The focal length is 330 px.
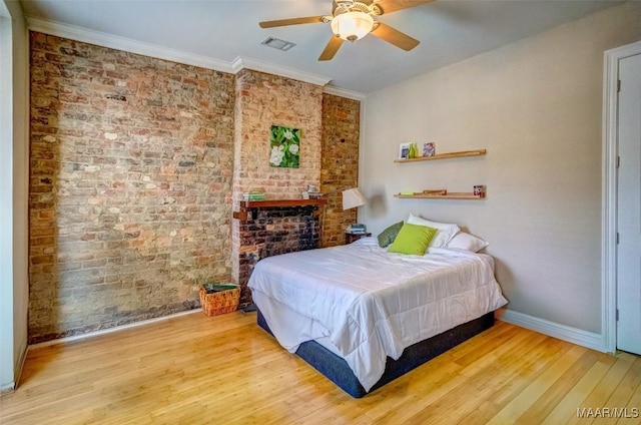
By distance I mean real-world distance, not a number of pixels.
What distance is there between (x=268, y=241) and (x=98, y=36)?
8.54 ft

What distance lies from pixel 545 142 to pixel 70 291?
456cm

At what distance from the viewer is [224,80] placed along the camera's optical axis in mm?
3801

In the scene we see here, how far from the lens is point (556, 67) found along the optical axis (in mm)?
2957

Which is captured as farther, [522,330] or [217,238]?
[217,238]

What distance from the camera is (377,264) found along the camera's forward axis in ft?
9.91

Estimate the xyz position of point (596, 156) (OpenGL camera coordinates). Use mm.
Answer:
(2297, 463, -2734)

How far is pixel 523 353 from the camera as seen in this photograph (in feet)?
8.88

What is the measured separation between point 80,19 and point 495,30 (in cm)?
362

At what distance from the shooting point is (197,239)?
12.1 ft

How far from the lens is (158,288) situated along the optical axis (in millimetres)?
3443

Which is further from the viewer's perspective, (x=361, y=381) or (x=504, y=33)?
(x=504, y=33)

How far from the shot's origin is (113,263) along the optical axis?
10.5ft

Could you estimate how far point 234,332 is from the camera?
123 inches

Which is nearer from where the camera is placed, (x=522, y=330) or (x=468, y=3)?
(x=468, y=3)

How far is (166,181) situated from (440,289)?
2870 millimetres

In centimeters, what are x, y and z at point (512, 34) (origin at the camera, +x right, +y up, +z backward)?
(178, 165, -304)

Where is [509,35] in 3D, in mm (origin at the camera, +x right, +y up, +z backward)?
(1759, 1647, -3061)

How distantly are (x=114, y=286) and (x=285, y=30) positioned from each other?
292 centimetres

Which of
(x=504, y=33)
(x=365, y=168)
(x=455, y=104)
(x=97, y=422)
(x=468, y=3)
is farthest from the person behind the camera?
(x=365, y=168)

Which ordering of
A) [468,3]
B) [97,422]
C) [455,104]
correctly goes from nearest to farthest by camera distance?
[97,422] → [468,3] → [455,104]

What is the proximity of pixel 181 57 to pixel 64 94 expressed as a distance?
1140 millimetres

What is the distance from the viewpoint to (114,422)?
188 centimetres
